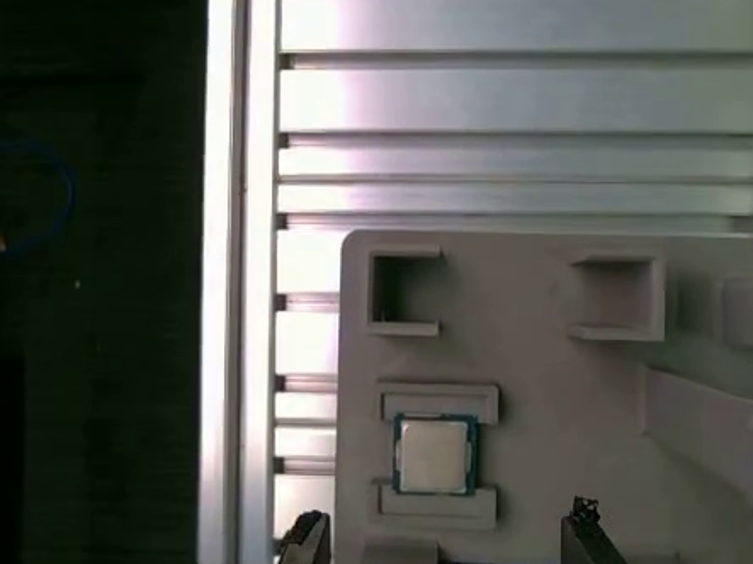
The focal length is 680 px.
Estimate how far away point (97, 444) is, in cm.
121.2
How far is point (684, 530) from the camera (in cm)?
31.3
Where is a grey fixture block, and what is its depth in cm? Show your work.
Location: (473, 510)
Edges: (373, 503), (497, 510)
Apparent size = sqrt((497 - 373)^2 + (510 - 503)^2) = 124 px
True size: about 5.7 cm
Distance from the camera = focal length * true size / apparent size = 680 * 5.7 / 124 = 31.3 cm
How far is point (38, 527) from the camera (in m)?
1.213
